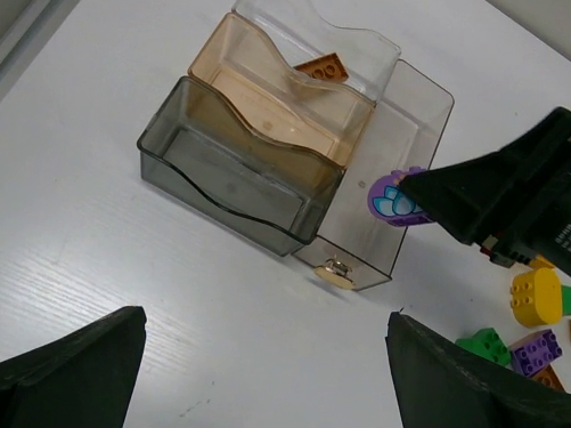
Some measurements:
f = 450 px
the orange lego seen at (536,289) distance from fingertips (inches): 17.2
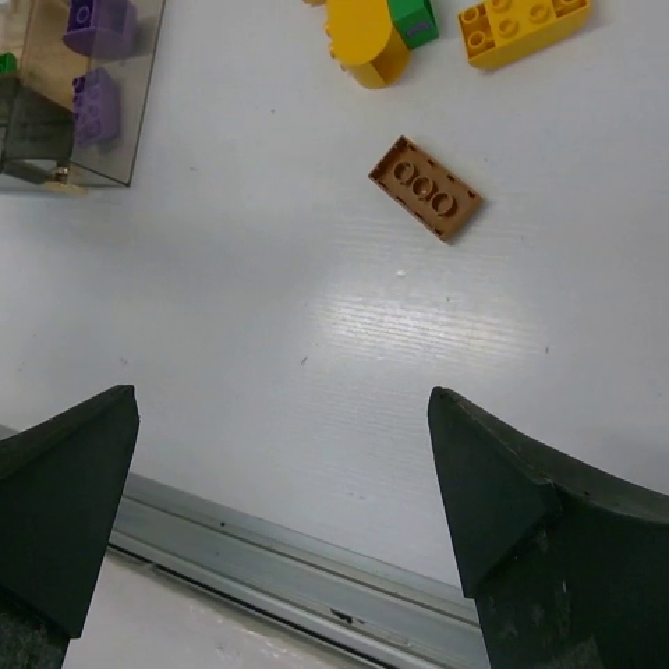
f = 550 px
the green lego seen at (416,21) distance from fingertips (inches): 10.6
